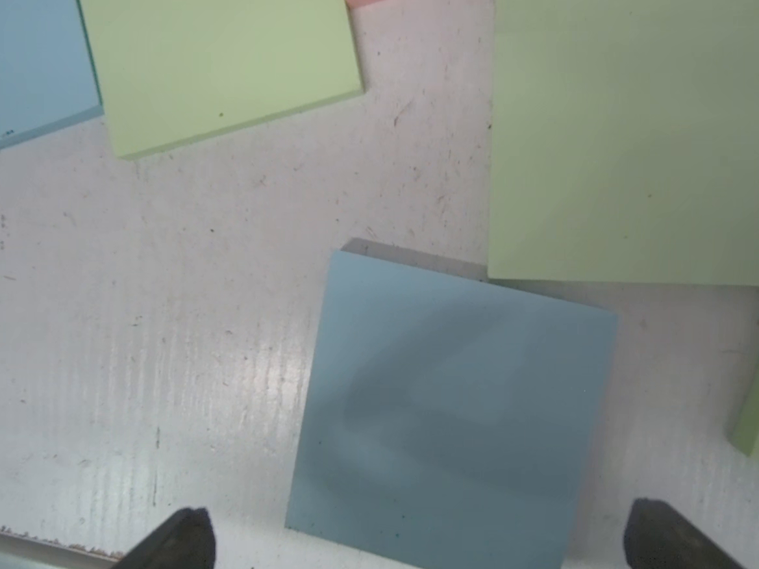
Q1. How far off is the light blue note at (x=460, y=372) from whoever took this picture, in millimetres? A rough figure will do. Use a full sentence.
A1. The light blue note at (x=460, y=372) lies at roughly 114 millimetres from the camera.

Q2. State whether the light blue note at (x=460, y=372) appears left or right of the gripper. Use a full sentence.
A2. To grasp the light blue note at (x=460, y=372), the jaws have to slide right.

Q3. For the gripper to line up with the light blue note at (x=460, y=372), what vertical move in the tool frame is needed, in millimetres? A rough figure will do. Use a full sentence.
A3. The vertical component of the light blue note at (x=460, y=372)'s offset from the gripper axis, in the wrist image, is 15 millimetres up.

